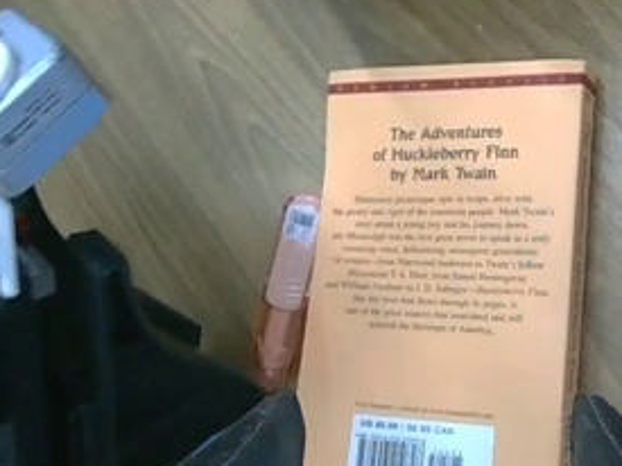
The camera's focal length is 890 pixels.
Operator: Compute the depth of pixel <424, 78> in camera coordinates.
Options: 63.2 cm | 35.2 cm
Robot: 35.2 cm
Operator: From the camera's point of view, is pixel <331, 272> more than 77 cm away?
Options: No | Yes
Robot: No
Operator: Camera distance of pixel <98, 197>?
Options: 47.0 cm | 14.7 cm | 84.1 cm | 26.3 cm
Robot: 47.0 cm
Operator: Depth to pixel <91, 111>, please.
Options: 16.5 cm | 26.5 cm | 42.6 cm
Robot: 26.5 cm
